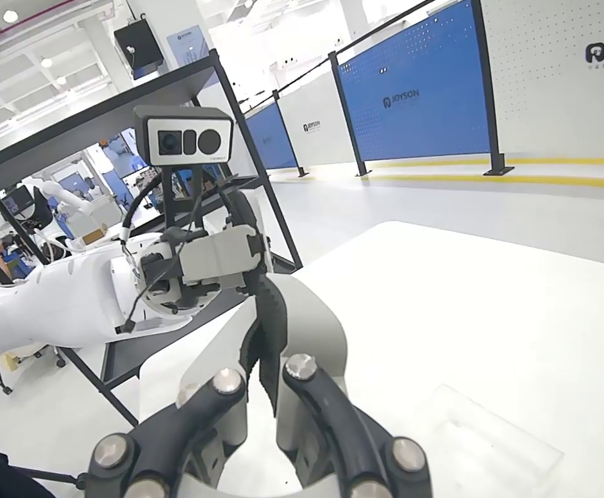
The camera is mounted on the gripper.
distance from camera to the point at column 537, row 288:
390 millimetres
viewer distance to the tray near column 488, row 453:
248 millimetres
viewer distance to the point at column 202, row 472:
69 millimetres
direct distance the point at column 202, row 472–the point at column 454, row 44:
2452 millimetres
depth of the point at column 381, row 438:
68 millimetres
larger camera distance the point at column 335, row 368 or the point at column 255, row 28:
the point at column 255, row 28
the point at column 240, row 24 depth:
4560 millimetres
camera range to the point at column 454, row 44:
1956 millimetres
